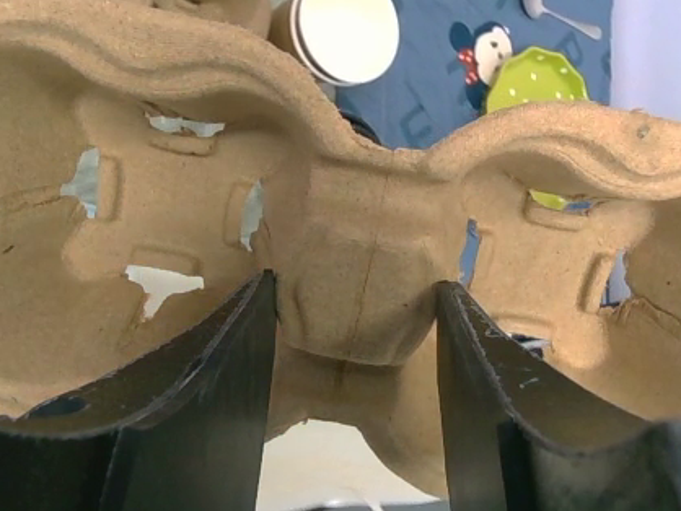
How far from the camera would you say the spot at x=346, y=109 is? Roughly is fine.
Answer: The distance from the camera to the spot at x=346, y=109 is 60 cm.
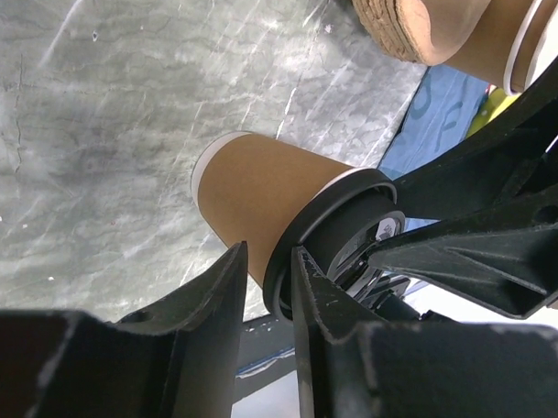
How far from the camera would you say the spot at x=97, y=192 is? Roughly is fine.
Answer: The distance from the camera to the spot at x=97, y=192 is 18 cm.
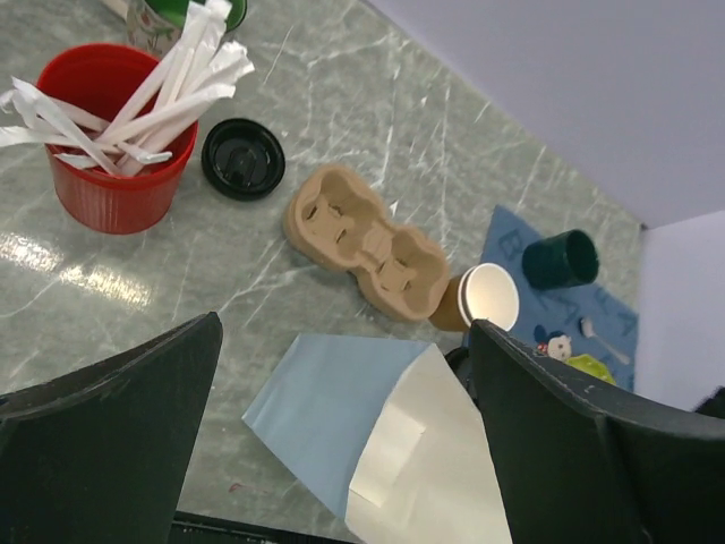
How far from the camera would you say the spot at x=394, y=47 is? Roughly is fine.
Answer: The distance from the camera to the spot at x=394, y=47 is 68 cm.
